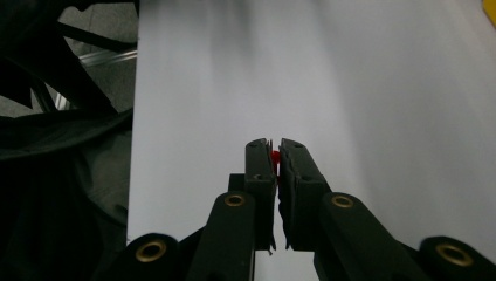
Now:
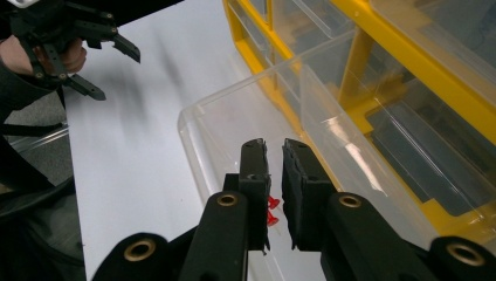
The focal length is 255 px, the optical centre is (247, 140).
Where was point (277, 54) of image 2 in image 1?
out of view
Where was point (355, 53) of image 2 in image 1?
out of view
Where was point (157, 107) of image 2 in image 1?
[273, 36]
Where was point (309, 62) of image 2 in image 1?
out of view
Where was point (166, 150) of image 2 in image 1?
[280, 116]
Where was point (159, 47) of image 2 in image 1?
out of view
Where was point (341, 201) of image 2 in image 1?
on the gripper
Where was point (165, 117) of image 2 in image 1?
[285, 57]
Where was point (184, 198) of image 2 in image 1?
hidden
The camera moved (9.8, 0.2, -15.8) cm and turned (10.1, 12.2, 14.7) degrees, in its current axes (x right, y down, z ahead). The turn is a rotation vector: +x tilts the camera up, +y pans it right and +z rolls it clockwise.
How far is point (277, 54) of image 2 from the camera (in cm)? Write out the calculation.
Match in image 1: out of view, so can't triangulate
Depth by eye ~ 27.9 cm
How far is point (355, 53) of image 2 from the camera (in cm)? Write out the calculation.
Match in image 1: out of view, so can't triangulate
Depth by eye ~ 16.0 cm
